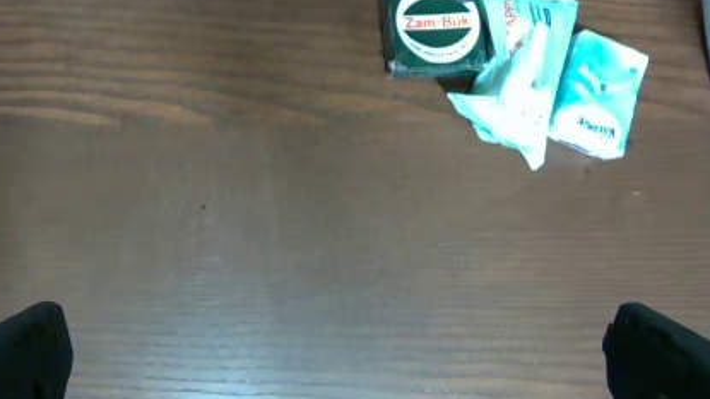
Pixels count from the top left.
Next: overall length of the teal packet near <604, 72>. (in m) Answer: Roughly 0.078m.
